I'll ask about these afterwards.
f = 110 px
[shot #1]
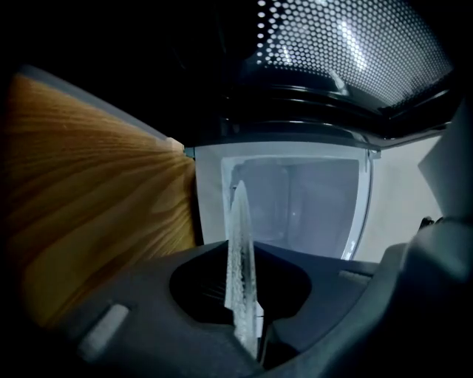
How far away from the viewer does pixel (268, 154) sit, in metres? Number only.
0.11

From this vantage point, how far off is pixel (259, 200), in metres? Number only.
0.34

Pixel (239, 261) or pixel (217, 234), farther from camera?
pixel (217, 234)

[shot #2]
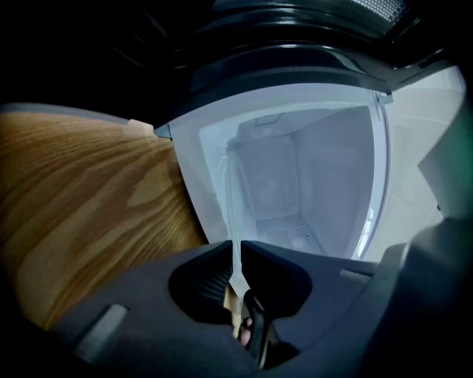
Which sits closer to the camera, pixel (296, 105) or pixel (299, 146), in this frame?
pixel (296, 105)

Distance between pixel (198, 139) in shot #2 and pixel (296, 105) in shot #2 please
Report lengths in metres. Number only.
0.09

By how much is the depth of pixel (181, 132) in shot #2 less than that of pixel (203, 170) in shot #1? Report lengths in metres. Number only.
0.02

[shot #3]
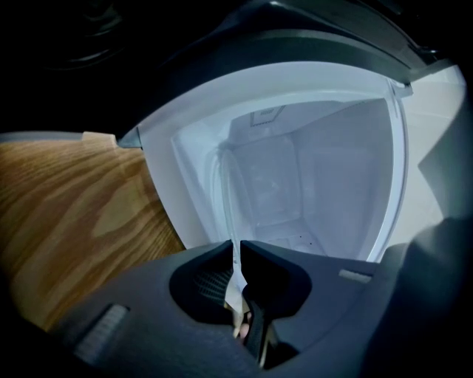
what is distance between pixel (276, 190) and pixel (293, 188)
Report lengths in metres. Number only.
0.06

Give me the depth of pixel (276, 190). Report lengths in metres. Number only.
0.34

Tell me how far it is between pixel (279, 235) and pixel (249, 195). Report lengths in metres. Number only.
0.16

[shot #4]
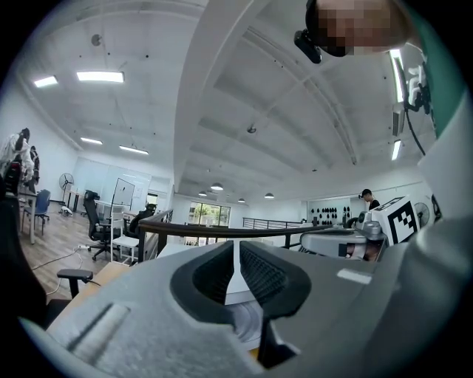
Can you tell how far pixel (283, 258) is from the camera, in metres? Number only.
0.07

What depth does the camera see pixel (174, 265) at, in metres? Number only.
0.06

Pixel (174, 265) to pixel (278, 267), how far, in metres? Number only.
0.07

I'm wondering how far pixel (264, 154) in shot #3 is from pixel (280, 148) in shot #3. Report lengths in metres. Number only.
0.05

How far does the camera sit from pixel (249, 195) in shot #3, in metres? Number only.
0.34

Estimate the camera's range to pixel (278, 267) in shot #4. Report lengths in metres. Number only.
0.06

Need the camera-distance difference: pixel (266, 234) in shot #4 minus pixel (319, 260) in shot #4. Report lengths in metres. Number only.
1.08

